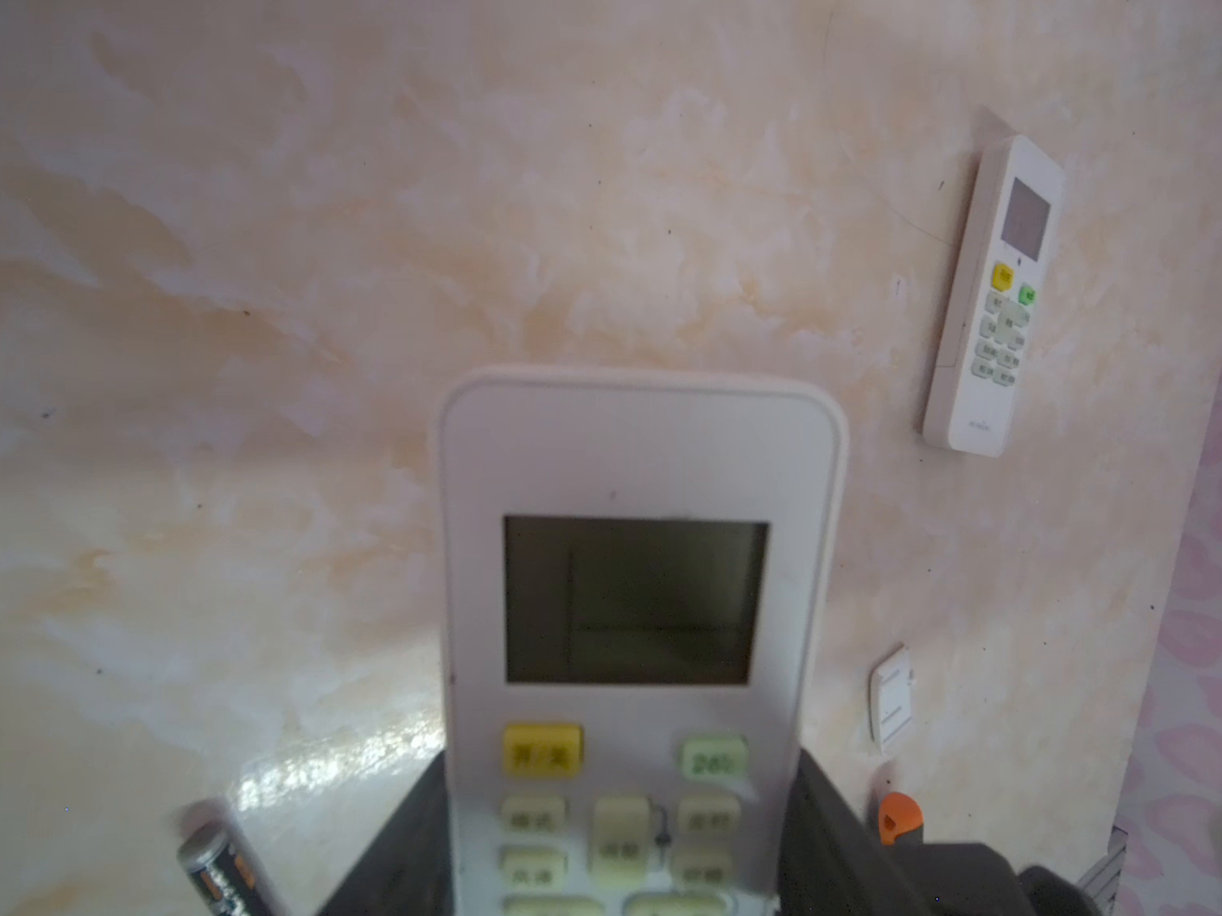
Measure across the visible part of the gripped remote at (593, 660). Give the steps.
Physical size ≈ 5.3 cm
Opposite edges: (444, 660), (813, 660)
Size in the image = 813 - 444 = 369 px
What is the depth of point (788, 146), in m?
0.193
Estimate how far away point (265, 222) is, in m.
0.123
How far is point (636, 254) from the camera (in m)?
0.171
